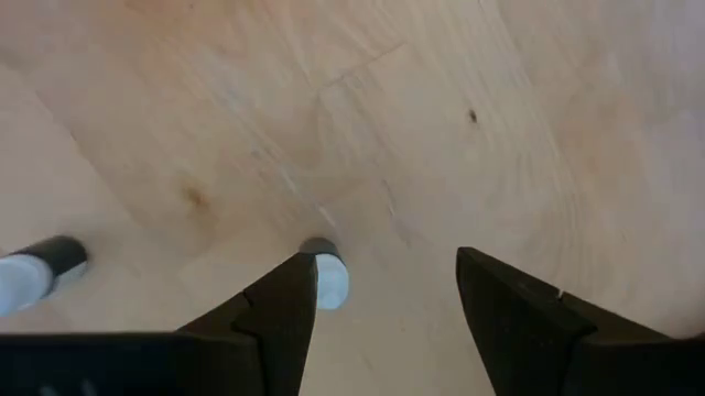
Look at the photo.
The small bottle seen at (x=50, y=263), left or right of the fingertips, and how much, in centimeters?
12.2 cm to the left.
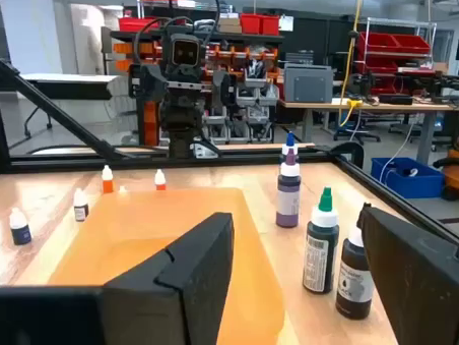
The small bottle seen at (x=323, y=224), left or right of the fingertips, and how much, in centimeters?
4.6 cm to the right.
